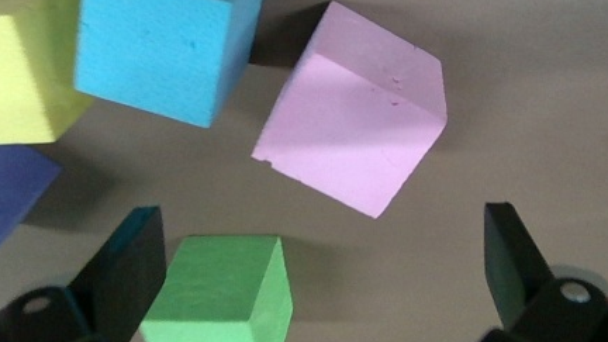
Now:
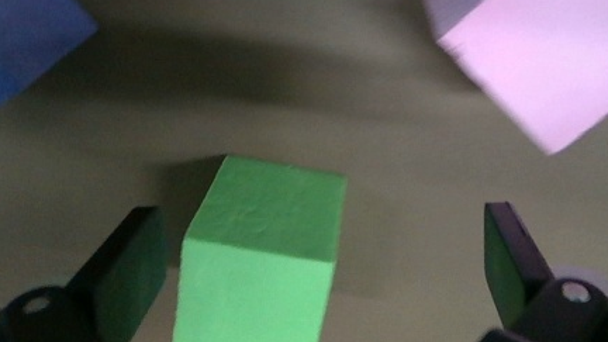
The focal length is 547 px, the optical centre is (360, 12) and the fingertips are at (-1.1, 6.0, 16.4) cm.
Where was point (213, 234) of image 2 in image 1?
[164, 313]
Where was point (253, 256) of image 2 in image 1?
[193, 326]
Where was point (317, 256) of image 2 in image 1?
[241, 318]
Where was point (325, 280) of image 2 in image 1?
[248, 334]
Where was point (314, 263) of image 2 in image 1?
[239, 324]
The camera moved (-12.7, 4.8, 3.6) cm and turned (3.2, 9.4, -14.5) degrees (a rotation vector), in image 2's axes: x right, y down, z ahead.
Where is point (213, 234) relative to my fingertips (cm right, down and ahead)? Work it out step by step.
In image 1: (164, 313)
Lens distortion: small
Without the rotation = (164, 313) rotated by (-3.2, -9.4, 14.5) degrees = (-37, 305)
Shift in x = -37 - 213 = -250 px
Pixels from centre = -37 - 360 = -397 px
Depth = (focal length * move right - pixels from centre * move ahead) / shift = (547 * (-12.7) - (-397) * 3.6) / (-250) = (-6946.9 - (-1429.2)) / (-250) = -5517.7 / (-250) = 22.1 cm
Right of the camera = (x - centre x) * depth / focal length = (213 - 360) * 22.1 / 547 = -5.9 cm
Down from the camera = (y - centre y) * depth / focal length = (234 - 12) * 22.1 / 547 = 9.0 cm
From the fingertips = (right, down, depth) - fingertips = (-5.9, 9.0, 22.1) - (-1.1, 6.0, 16.4) = (-4.8, 3.0, 5.7) cm
Between the fingers? no
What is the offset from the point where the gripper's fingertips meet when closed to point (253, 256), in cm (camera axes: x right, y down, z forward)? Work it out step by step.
In image 1: (193, 326)
Lens distortion: small
Without the rotation = (193, 326) rotated by (-3.2, -9.4, 14.5) degrees = (-7, 325)
Shift in x = -7 - 253 = -260 px
Pixels from centre = -7 - 360 = -367 px
Depth = (focal length * move right - pixels from centre * move ahead) / shift = (547 * (-12.7) - (-367) * 3.6) / (-260) = (-6946.9 - (-1321.2)) / (-260) = -5625.7 / (-260) = 21.6 cm
Right of the camera = (x - centre x) * depth / focal length = (253 - 360) * 21.6 / 547 = -4.2 cm
Down from the camera = (y - centre y) * depth / focal length = (256 - 12) * 21.6 / 547 = 9.6 cm
From the fingertips = (right, down, depth) - fingertips = (-4.2, 9.6, 21.6) - (-1.1, 6.0, 16.4) = (-3.1, 3.6, 5.2) cm
Between the fingers? no
